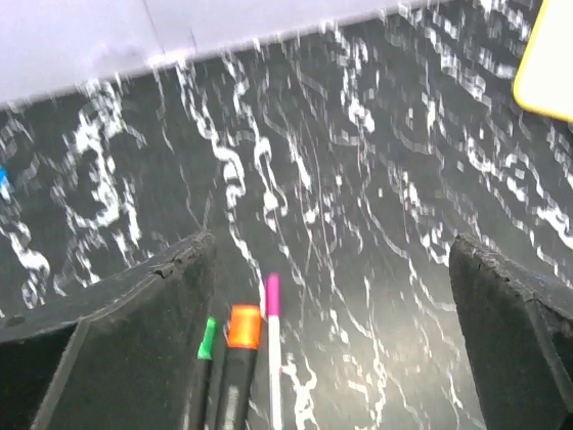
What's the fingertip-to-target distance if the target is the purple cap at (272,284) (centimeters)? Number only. 29.2
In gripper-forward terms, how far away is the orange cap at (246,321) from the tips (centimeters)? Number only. 8.0
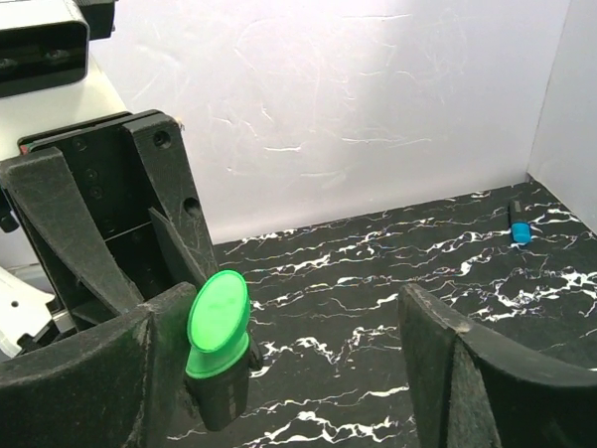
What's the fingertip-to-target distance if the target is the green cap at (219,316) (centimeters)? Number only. 2.8
